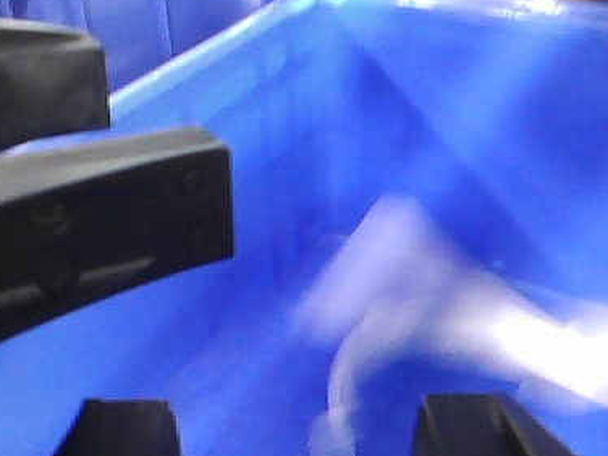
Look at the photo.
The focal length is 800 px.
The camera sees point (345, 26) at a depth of 45.6 centimeters.
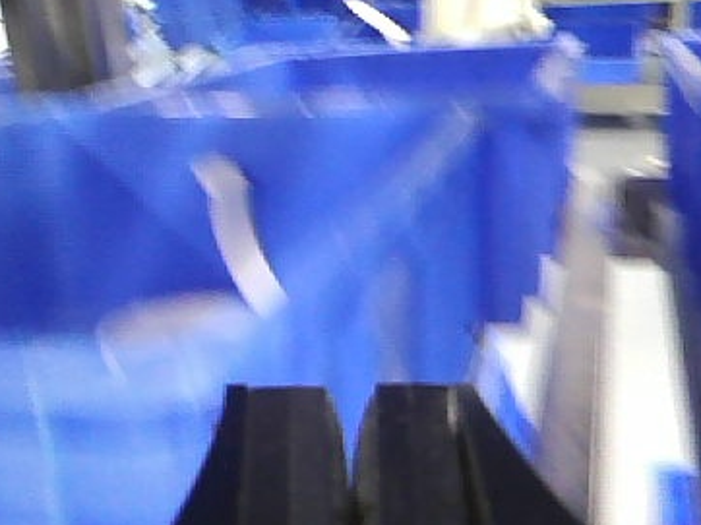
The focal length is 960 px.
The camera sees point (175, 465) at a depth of 22.1 centimeters.
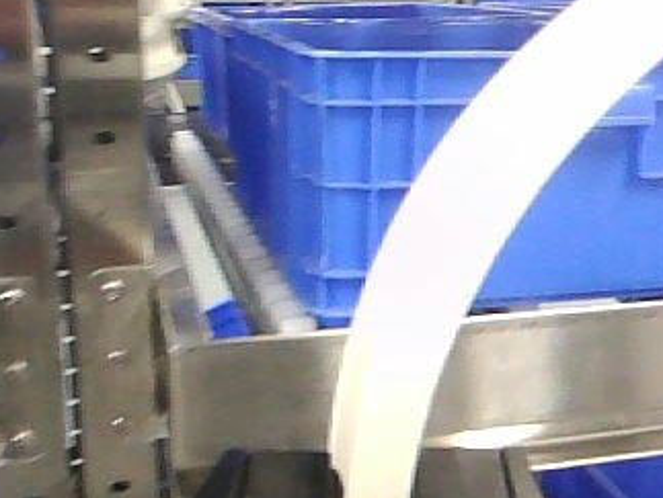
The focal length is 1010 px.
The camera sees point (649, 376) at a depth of 65.5 centimeters.
